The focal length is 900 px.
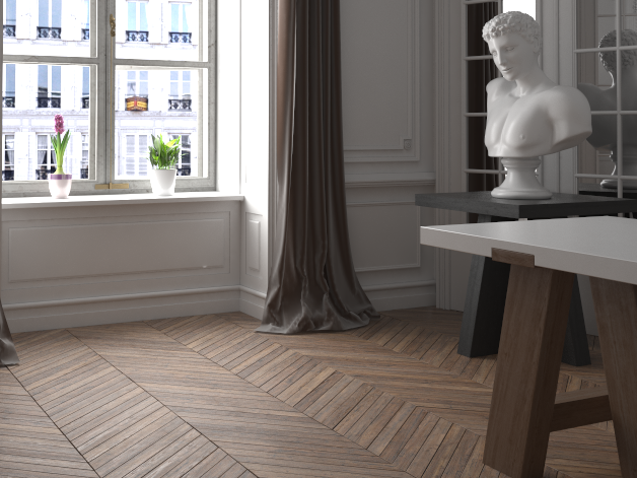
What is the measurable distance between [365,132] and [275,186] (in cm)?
70

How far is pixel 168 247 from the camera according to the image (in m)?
5.17

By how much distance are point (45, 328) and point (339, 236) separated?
67.0 inches

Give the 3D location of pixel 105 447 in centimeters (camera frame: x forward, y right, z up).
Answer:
(314, -73, -70)

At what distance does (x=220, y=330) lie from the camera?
194 inches

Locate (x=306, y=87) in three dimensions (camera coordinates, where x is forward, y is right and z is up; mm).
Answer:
(4941, -61, 836)

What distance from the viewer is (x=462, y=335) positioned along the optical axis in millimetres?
4524

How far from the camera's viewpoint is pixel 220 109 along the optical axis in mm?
5530

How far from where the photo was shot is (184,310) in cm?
524

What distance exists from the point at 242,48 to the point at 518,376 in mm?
2971

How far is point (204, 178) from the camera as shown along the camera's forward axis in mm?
5571

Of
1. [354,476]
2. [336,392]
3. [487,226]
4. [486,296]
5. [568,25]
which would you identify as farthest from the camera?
[568,25]

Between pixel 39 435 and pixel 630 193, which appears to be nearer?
pixel 39 435

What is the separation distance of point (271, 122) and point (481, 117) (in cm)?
125

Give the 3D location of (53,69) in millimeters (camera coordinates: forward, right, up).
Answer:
(7803, -2385, 1507)

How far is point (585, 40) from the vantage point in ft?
15.8

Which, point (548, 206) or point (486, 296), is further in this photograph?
point (486, 296)

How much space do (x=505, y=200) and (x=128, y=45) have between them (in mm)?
4829

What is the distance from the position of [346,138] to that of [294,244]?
73 cm

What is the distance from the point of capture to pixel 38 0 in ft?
25.1

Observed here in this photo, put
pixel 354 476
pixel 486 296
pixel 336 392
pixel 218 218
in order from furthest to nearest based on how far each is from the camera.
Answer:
pixel 218 218 → pixel 486 296 → pixel 336 392 → pixel 354 476

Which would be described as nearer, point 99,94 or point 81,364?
point 81,364

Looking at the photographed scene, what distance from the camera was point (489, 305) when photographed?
449 cm
